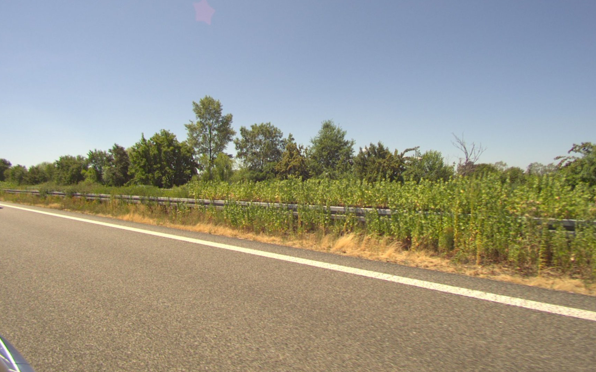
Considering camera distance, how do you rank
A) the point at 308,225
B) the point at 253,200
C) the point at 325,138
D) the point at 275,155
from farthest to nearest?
the point at 275,155 > the point at 325,138 > the point at 253,200 > the point at 308,225

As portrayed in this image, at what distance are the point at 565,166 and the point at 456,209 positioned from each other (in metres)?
24.0

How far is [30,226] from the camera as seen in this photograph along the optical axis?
37.0ft

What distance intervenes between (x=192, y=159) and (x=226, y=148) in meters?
6.54

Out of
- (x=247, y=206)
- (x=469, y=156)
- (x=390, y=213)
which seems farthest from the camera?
(x=469, y=156)

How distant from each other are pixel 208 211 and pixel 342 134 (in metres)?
28.6

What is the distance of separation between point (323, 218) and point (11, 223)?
1167 centimetres

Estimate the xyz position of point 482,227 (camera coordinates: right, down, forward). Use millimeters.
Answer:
(3367, 736, 6561)

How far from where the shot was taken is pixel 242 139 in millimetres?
42194

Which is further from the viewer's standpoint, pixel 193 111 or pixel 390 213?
pixel 193 111

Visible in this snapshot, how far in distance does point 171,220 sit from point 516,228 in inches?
390

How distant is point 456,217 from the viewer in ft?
22.2

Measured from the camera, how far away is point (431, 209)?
7118mm

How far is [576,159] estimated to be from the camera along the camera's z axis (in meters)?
24.6

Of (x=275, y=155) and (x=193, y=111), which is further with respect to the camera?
(x=193, y=111)

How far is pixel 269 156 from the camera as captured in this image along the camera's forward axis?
43.0 meters

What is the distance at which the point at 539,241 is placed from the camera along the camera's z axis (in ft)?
19.8

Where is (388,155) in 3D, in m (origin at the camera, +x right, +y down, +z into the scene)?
(8.47, -2.82, 33.20)

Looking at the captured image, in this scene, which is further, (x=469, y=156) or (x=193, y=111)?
(x=193, y=111)

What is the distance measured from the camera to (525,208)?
642 cm

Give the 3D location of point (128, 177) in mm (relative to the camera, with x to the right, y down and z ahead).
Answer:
(-33168, -1588, 66126)

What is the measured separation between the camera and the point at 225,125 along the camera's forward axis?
5712 cm

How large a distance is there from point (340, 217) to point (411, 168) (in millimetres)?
24170
